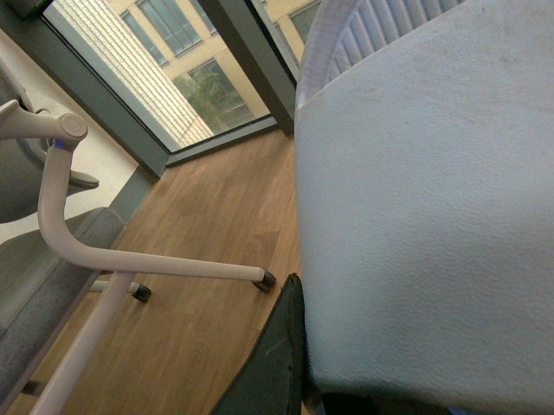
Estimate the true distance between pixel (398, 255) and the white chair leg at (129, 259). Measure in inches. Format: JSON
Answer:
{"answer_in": 22.3}
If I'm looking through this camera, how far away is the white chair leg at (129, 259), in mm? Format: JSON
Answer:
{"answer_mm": 559}
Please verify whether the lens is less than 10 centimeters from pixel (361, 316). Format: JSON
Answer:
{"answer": true}
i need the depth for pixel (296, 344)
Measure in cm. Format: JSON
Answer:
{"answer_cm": 6.7}
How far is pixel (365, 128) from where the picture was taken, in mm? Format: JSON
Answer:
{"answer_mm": 73}
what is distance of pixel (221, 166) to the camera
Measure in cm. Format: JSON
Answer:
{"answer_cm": 150.8}
